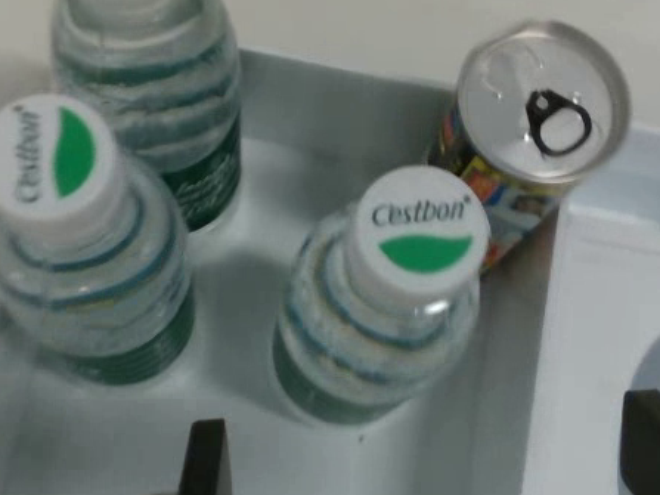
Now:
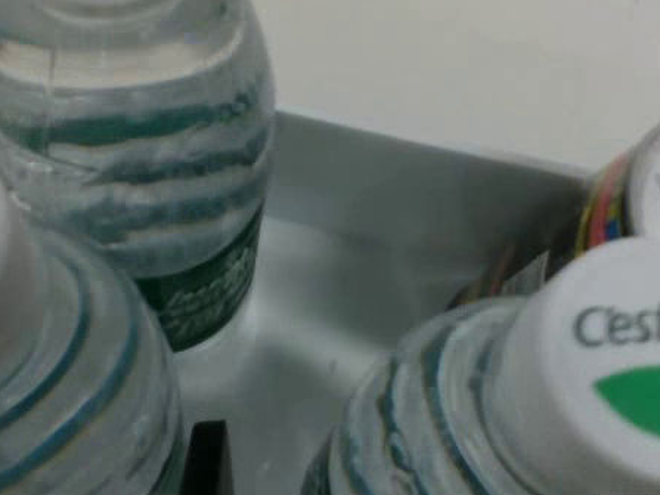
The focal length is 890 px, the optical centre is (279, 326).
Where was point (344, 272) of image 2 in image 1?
[309, 179]
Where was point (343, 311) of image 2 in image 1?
[308, 207]
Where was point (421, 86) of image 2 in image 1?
[369, 38]
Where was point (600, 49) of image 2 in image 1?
[510, 5]
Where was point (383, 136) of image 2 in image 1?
[321, 67]
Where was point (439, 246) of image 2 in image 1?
[378, 156]
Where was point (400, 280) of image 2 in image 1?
[352, 184]
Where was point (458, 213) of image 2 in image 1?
[385, 127]
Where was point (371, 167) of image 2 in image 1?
[317, 92]
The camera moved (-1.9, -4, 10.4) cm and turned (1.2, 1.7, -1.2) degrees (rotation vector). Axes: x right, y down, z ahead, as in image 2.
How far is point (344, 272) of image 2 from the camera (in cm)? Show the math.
In image 1: (309, 179)
Lens distortion: small
With the camera's turn undone = (309, 179) rotated by (-1.2, -1.7, 1.2) degrees = (285, 199)
Disparity in y = 199 - 272 = -73 px
Pixels from centre = 199 - 326 = -127 px
Depth = (focal length * move down - pixels from centre * move ahead) / disparity = (890 * (-4) - (-127) * 10.4) / (-73) = (-3560 - (-1320.8)) / (-73) = -2239.2 / (-73) = 30.7 cm
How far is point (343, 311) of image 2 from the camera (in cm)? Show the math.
In image 1: (308, 207)
Lens distortion: small
With the camera's turn undone = (308, 207) rotated by (-1.2, -1.7, 1.2) degrees = (284, 226)
Disparity in y = 226 - 311 = -85 px
Pixels from centre = 226 - 326 = -100 px
Depth = (focal length * move down - pixels from centre * move ahead) / disparity = (890 * (-4) - (-100) * 10.4) / (-85) = (-3560 - (-1040)) / (-85) = -2520 / (-85) = 29.6 cm
